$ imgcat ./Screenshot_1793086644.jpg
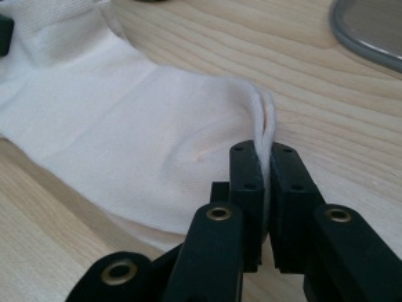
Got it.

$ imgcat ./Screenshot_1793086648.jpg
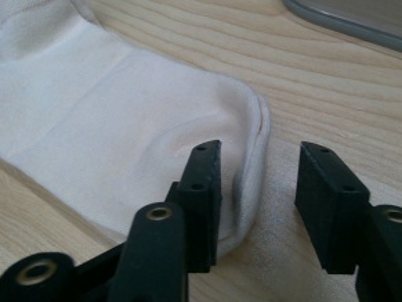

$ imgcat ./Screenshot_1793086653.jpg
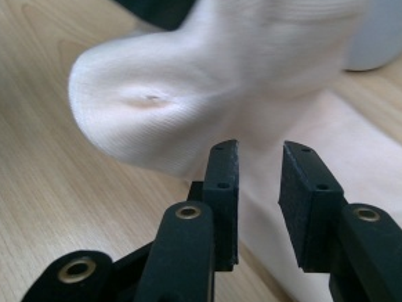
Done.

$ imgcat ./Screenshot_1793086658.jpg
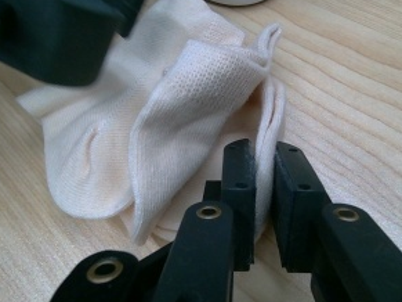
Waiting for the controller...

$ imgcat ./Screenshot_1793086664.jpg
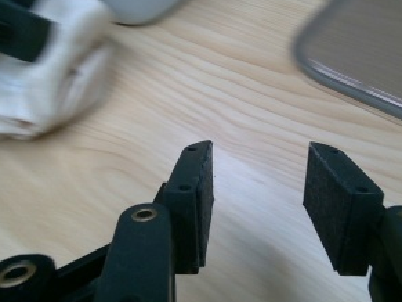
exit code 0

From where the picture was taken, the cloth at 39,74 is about 16.2 cm away.
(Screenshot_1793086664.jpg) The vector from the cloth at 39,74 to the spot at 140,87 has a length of 5.4 cm.
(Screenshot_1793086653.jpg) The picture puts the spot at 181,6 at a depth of 8.4 cm.
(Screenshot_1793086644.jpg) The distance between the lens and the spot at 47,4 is 16.1 cm.
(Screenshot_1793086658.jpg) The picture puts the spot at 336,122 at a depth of 11.9 cm.
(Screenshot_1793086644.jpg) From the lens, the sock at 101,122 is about 13.9 cm away.
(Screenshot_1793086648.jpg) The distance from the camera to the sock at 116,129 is 12.3 cm.
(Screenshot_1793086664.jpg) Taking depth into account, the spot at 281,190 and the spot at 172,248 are 9.0 cm apart.
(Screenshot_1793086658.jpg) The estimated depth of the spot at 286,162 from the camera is 8.1 cm.
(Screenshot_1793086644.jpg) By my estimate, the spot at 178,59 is 18.1 cm from the camera.
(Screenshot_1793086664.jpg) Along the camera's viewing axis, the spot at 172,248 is 6.3 cm out.
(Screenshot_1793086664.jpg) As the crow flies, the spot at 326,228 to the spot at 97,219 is 10.3 cm.
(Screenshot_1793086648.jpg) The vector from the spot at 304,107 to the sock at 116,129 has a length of 8.0 cm.
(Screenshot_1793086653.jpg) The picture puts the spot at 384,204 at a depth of 11.7 cm.
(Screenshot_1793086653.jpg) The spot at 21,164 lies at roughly 15.8 cm from the camera.
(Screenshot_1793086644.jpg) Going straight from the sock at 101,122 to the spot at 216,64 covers 7.4 cm.
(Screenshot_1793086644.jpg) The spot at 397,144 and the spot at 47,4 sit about 18.3 cm from each other.
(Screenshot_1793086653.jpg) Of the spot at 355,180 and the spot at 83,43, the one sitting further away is the spot at 83,43.
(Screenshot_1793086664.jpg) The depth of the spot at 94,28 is 17.7 cm.
